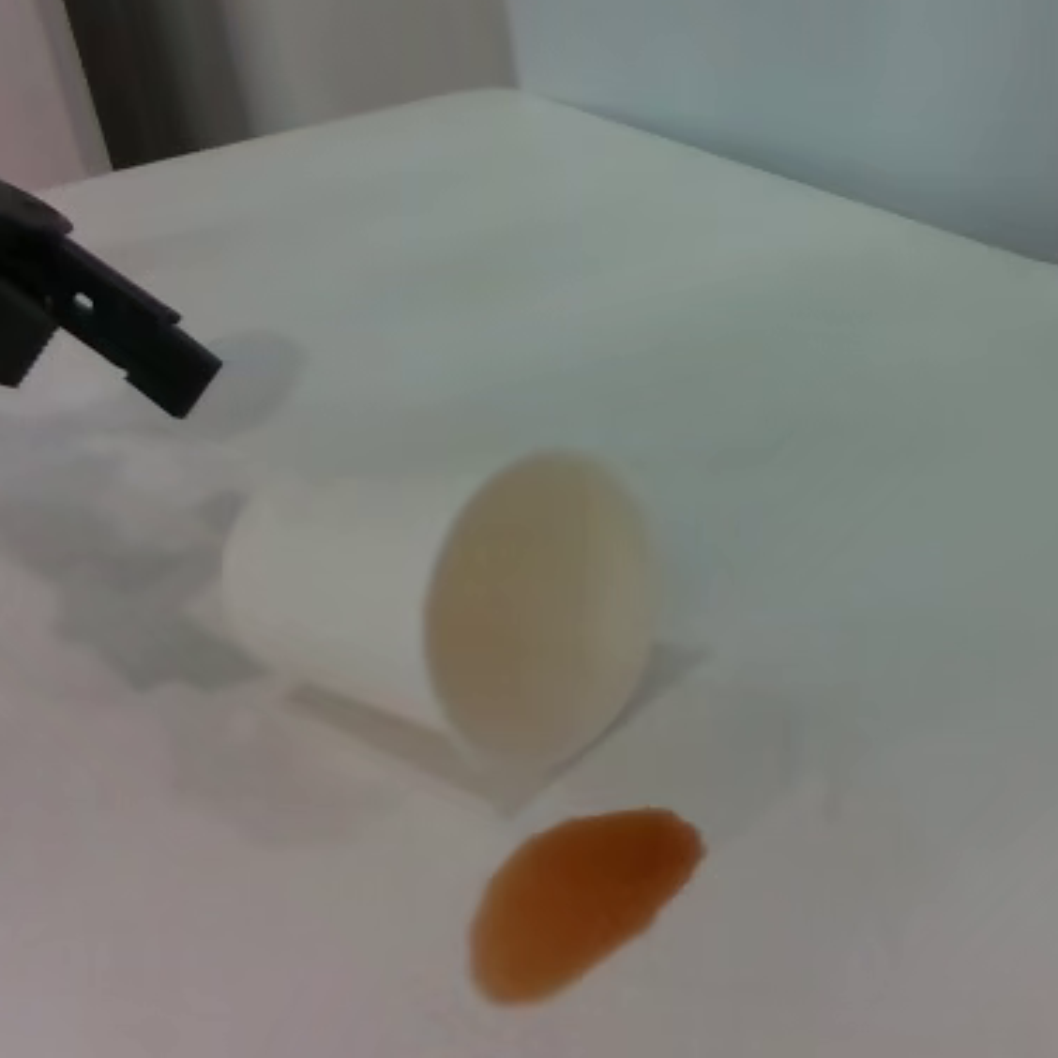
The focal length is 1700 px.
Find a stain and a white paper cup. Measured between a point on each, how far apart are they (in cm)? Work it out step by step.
Stain: pixel (589, 882), depth: about 35.3 cm
White paper cup: pixel (358, 614), depth: about 36.3 cm
Difference in the image plane: about 7.4 cm
Depth difference = 36.3 - 35.3 = 1.0 cm
Straight-line distance = sqrt(difference in the image plane^2 + depth difference^2) = sqrt(7.4^2 + 1.0^2) = 7.5 cm
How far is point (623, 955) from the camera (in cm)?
33.2
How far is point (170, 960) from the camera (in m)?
0.341
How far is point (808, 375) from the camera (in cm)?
57.4
